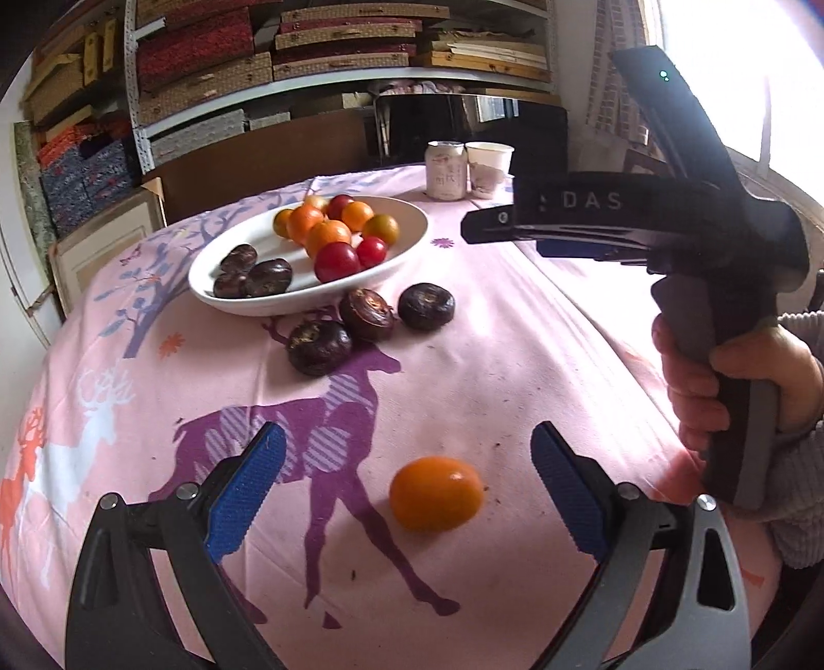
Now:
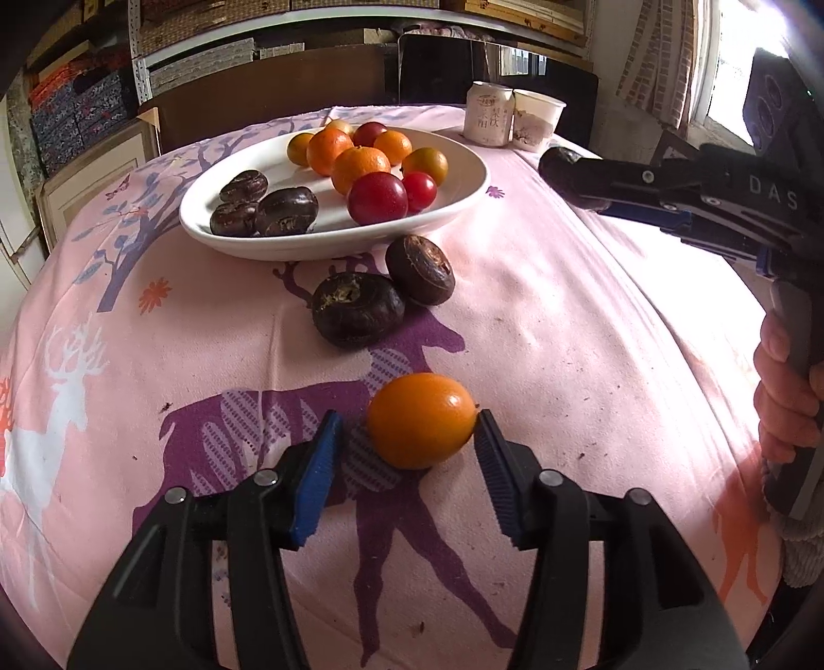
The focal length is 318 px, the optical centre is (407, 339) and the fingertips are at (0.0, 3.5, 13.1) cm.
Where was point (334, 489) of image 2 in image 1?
[295, 470]
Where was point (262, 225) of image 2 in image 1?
[251, 290]
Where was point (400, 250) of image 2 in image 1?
[347, 301]
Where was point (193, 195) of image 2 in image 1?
[199, 265]
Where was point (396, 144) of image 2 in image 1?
[359, 213]
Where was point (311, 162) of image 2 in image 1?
[291, 234]
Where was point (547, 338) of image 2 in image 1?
[473, 357]
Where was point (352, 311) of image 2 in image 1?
[312, 347]
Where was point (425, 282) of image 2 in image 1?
[365, 322]
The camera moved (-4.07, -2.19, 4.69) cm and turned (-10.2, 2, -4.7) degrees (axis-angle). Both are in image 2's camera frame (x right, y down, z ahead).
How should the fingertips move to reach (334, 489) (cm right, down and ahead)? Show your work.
Match in image 1: (295, 470)
Lens distortion: large, but it has little effect on this depth
Without the rotation = (295, 470) rotated by (10.2, -2, 4.7) degrees = (281, 400)
Disparity in y = 400 - 489 = -89 px
Pixels from centre = 400 - 339 = 61 px
Depth = (focal length * move down - pixels from centre * move ahead) / disparity = (318 * (-2.19) - 61 * 4.69) / (-89) = (-696.42 - 286.09) / (-89) = -982.51 / (-89) = 11.0 cm
Right of the camera: about -2.8 cm
Down from the camera: about 5.8 cm
Offset = (right, down, depth) - fingertips = (-2.8, 5.8, 11.0) - (0.0, 3.5, 13.1) = (-2.8, 2.3, -2.1) cm
Is that point where the fingertips would close? maybe
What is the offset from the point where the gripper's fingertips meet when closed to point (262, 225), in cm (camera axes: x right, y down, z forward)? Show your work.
Match in image 1: (251, 290)
Lens distortion: too large to triangulate
Depth: about 16.8 cm
Right of the camera: about -8.7 cm
Down from the camera: about -6.8 cm
Offset = (right, down, depth) - fingertips = (-8.7, -6.8, 16.8) - (0.0, 3.5, 13.1) = (-8.7, -10.3, 3.7) cm
Is that point where the fingertips would close? no
